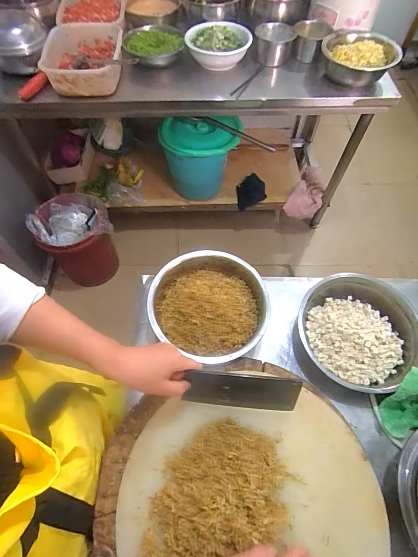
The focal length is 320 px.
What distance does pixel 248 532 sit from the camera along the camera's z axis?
0.39 metres

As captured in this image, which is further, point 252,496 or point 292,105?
point 292,105

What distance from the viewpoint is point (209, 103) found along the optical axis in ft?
3.92

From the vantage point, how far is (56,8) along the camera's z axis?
4.095ft

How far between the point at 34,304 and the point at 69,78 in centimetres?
102.7

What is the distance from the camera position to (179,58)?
123.5 cm

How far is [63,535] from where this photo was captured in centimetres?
35.9

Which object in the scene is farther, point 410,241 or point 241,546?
point 410,241

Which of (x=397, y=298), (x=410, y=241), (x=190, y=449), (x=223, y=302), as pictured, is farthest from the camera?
(x=410, y=241)

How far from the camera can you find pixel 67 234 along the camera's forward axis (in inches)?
55.26

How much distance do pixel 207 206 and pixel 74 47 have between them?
0.84 meters

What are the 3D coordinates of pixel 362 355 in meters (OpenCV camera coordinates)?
(0.301, 0.152, 0.619)

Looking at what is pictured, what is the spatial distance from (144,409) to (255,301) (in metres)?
0.30

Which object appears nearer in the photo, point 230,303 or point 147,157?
point 230,303

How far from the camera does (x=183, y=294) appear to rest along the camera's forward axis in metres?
0.61

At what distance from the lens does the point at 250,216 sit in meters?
1.85

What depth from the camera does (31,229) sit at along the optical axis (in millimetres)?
1351

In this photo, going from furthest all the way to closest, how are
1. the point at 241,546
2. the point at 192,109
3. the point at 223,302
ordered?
1. the point at 192,109
2. the point at 223,302
3. the point at 241,546

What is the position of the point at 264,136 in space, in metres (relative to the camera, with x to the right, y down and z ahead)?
(0.357, -0.916, 2.069)

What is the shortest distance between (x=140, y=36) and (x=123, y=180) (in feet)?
2.01

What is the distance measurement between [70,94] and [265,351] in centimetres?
110.2

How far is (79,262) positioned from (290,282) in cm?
113.6

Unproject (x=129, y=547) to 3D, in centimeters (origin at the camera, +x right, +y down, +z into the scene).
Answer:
(-10.5, 35.9, 41.3)
